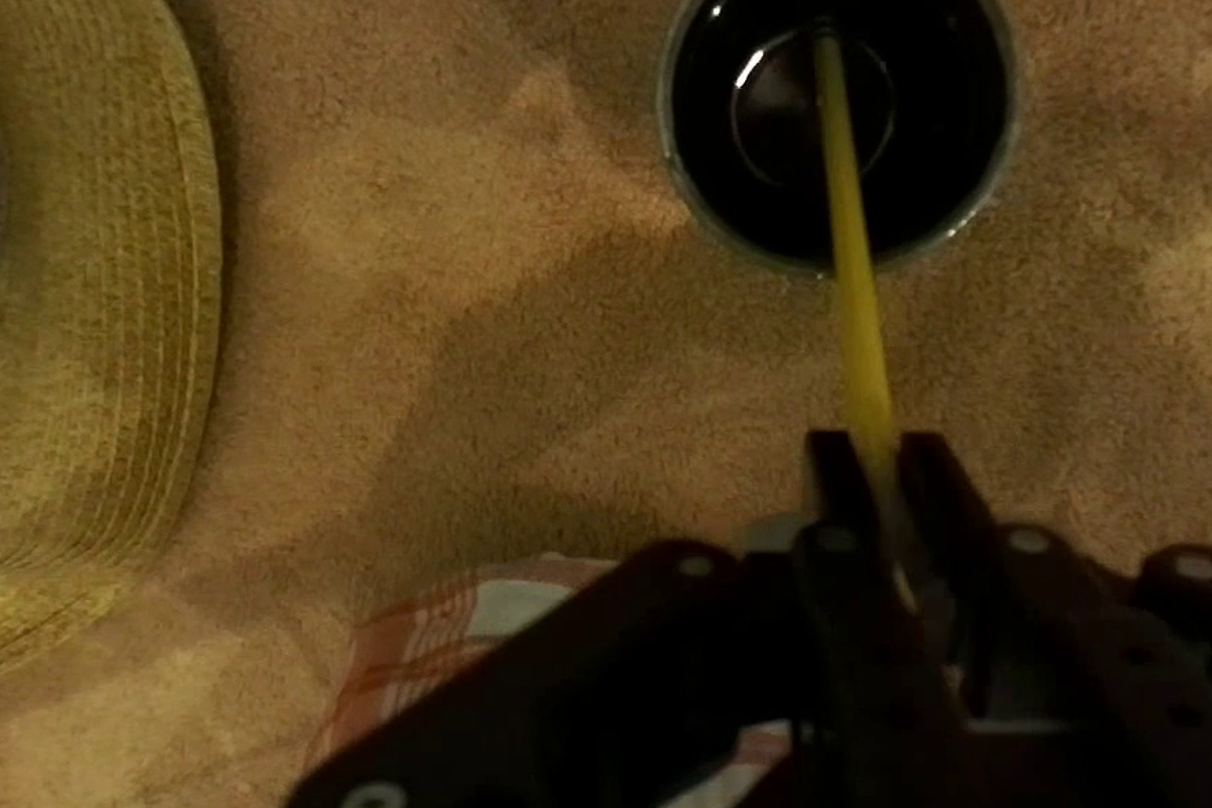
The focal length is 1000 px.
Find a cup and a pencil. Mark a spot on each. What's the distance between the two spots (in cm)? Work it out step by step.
Cup: at (1003, 91), depth ≈ 20.4 cm
Pencil: at (855, 281), depth ≈ 19.2 cm
Offset in the image plane ≈ 5.1 cm
Depth offset = 20.4 - 19.2 = 1.2 cm
Distance = sqrt(offset in the image plane^2 + depth offset^2) = sqrt(5.1^2 + 1.2^2) = 5.2 cm
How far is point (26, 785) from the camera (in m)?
0.353
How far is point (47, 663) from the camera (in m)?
0.342
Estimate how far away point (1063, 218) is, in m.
0.290
